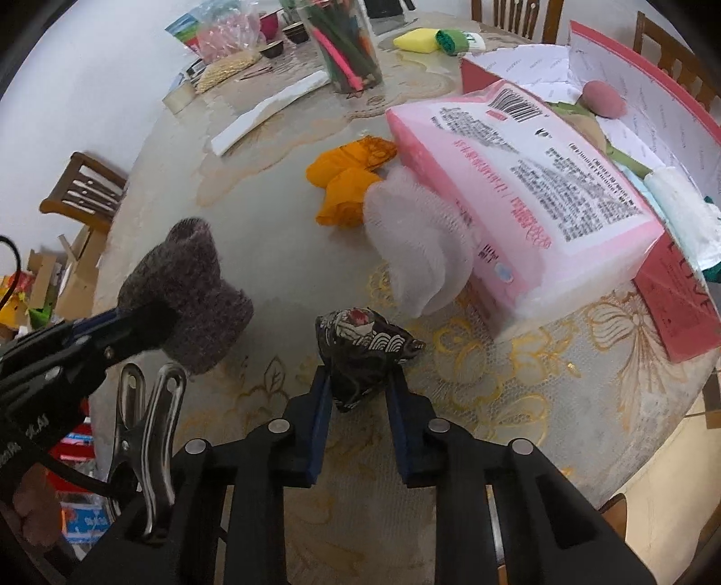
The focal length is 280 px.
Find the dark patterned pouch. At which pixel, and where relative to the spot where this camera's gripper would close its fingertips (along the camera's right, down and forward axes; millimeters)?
(365,346), offset (1, -20, -26)

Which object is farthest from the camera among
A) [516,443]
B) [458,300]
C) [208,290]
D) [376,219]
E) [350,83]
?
[350,83]

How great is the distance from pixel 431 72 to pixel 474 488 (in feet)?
1.18

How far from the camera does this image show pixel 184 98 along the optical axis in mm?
458

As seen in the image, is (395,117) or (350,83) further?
(350,83)

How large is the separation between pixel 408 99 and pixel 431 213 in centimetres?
20.8

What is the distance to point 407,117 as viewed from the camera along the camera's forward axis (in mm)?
129

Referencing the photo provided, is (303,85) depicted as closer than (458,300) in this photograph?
No

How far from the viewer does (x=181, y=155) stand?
321 millimetres

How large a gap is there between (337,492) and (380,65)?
0.43m

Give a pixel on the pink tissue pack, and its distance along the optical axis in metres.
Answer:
(517, 179), 0.087 metres

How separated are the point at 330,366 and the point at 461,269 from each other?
63 mm

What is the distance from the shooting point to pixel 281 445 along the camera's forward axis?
0.07 m

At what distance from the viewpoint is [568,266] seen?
0.236 feet

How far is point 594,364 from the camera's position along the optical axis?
0.340 ft

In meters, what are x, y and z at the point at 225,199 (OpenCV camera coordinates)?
(-0.128, -0.097, 0.226)

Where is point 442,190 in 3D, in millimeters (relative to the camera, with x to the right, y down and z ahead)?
(35, -48, 109)

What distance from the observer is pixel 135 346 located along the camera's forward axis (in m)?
0.09

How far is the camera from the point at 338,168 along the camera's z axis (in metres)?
0.16
